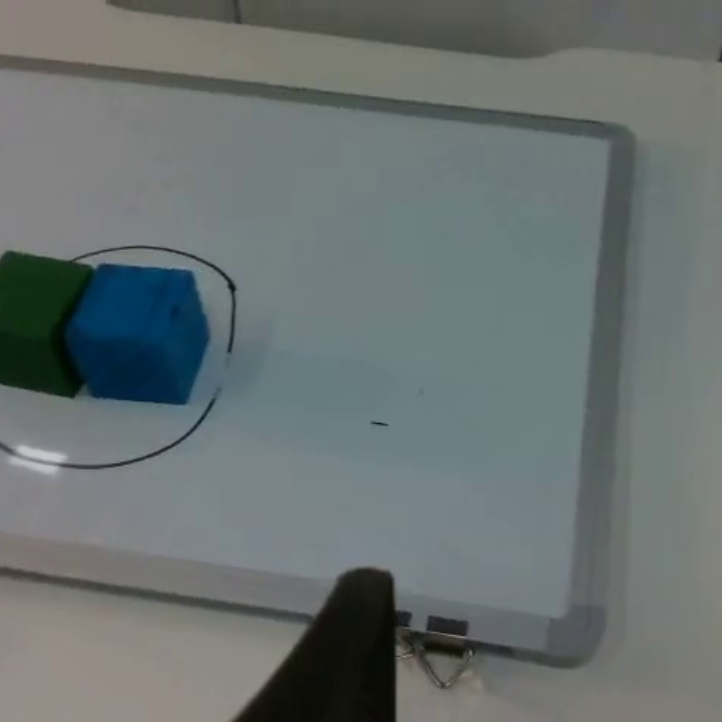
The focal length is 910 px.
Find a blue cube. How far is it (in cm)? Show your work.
Pixel: (137, 331)
Edges: (67, 328), (208, 339)
Apparent size = √((208 - 67)² + (339 - 328)²) = 141 px
Actual size ≈ 7.3 cm
Depth = focal length × actual size / apparent size = 910 × 7.3 / 141 = 47.1 cm
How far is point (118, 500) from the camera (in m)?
0.439
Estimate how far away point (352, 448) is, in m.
0.459
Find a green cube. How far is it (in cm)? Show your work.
Pixel: (12, 319)
Edges: (13, 385), (36, 256)
Apparent size = √((36 - 13)² + (385 - 256)²) = 131 px
Actual size ≈ 6.6 cm
Depth = focal length × actual size / apparent size = 910 × 6.6 / 131 = 45.8 cm
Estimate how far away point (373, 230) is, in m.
0.564
